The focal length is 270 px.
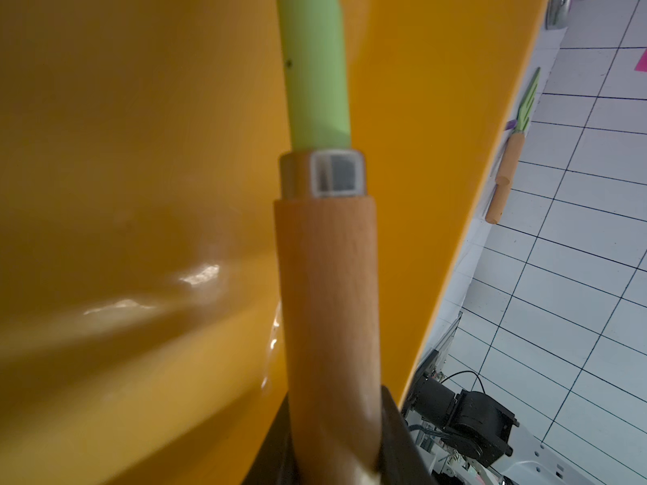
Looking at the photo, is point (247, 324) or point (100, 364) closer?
point (100, 364)

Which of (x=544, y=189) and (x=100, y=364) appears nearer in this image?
(x=100, y=364)

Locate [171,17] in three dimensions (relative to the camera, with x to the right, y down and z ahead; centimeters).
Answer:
(-3.4, -4.7, 6.3)

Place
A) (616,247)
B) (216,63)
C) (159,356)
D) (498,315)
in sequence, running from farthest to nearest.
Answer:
(498,315) → (616,247) → (159,356) → (216,63)

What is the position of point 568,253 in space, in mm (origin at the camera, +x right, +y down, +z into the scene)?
(527, 21, 568)

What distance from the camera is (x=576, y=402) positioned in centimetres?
58.6

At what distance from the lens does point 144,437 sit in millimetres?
102

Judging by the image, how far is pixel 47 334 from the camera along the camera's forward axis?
70 mm

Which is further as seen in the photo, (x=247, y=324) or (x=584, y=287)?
(x=584, y=287)

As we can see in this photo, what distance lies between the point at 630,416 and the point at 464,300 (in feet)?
1.19

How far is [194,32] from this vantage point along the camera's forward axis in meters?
0.07

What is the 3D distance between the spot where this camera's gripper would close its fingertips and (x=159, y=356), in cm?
6.1

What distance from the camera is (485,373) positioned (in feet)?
2.29

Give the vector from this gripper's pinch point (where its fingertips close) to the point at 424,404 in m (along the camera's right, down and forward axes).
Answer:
(0.170, 0.210, 0.365)

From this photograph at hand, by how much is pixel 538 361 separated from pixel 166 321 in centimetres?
80.4

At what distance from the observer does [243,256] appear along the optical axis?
109mm

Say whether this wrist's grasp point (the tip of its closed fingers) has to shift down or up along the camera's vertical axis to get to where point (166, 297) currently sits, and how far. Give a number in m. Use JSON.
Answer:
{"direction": "up", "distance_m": 0.034}

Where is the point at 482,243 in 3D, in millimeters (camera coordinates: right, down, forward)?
(371, 3, 625)

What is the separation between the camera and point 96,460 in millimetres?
91

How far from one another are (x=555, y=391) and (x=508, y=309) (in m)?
0.19

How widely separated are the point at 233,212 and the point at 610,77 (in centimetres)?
76.2

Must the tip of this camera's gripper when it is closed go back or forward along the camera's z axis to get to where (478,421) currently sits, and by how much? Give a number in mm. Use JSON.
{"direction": "forward", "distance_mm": 311}

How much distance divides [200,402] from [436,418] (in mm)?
457

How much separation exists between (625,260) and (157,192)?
30.60 inches

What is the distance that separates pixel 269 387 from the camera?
14.7cm

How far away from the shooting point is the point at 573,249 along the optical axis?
0.56 m

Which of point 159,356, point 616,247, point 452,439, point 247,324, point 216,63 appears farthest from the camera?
point 616,247
